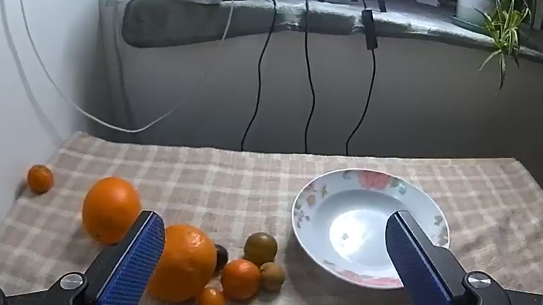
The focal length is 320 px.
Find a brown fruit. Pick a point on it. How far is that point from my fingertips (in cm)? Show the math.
Where the fingertips would meet: pixel (274, 211), depth: about 13.1 cm
Brown fruit: pixel (259, 248), depth: about 30.3 cm
Forward = object depth - fingertip depth = 30.3 - 13.1 = 17.2 cm
Right of the fingertips: about -1.5 cm
Down from the fingertips: about 8.5 cm
Distance = sqrt(forward^2 + right^2 + down^2) = sqrt(17.2^2 + (-1.5)^2 + 8.5^2) = 19.2 cm
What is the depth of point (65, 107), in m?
0.45
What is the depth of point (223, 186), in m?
0.41
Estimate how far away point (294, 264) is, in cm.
31.2
